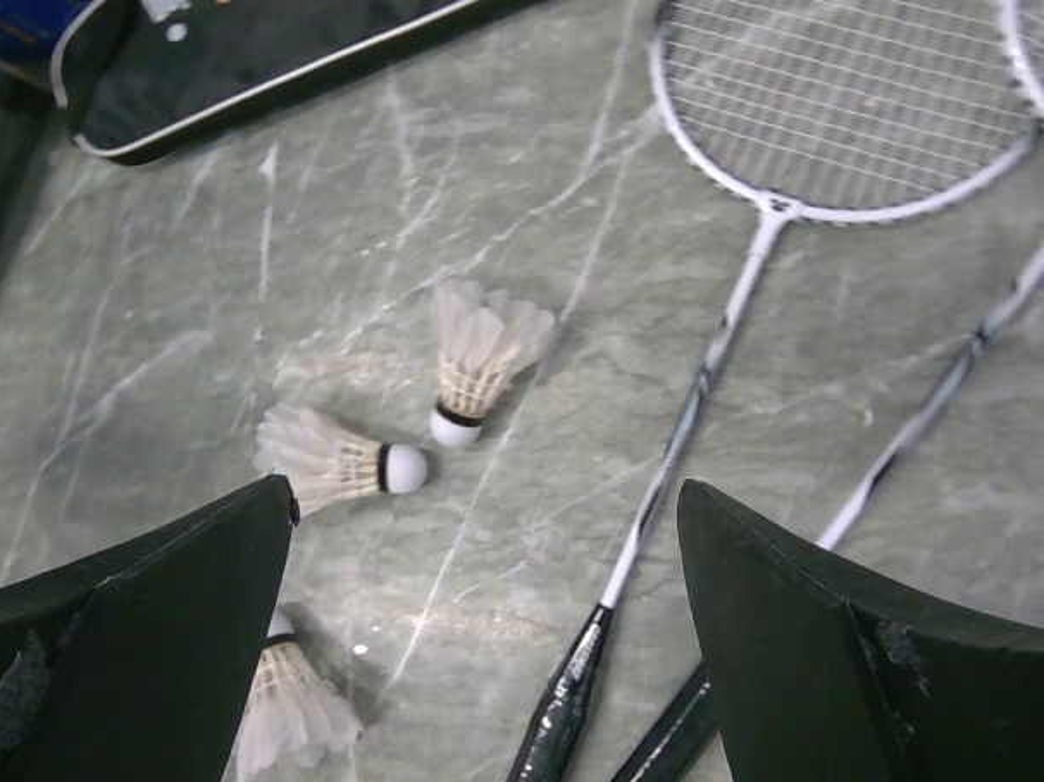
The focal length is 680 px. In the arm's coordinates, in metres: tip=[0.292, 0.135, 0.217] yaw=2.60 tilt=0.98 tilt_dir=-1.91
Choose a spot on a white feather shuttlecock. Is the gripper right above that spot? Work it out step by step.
White feather shuttlecock: at (298, 722)
Where the gripper would land: (615, 476)
Gap right in the picture ≈ -0.151 m
Gap up in the picture ≈ -0.123 m
Picture right, in the arm's axes = (cos(yaw), sin(yaw)) = (cos(2.60), sin(2.60)) = (-0.857, 0.516)
Picture up, in the arm's axes = (-sin(yaw), cos(yaw)) = (-0.516, -0.857)
Move = gap right × picture right + gap up × picture up = -0.151 × (-0.857, 0.516) + (-0.123) × (-0.516, -0.857) = (0.193, 0.027) m
Goal = tip + move = (0.292, 0.135) + (0.193, 0.027) = (0.485, 0.162) m
Length of the move = √(0.193² + 0.027²) = 0.195 m
Lined up (within 0.02 m)? 0.195 ≥ 0.02, so no
